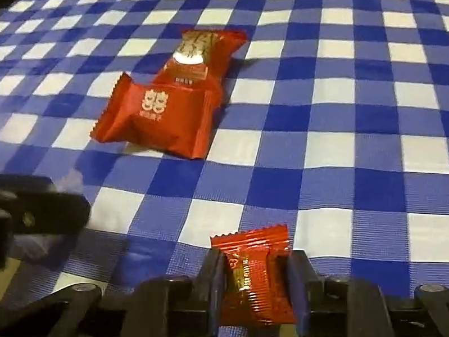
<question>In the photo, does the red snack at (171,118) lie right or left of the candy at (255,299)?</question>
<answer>Left.</answer>
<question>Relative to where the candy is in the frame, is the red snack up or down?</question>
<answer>Up.</answer>
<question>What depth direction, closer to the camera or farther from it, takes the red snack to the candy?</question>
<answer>Closer.</answer>
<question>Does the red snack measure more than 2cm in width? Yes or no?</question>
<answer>Yes.</answer>
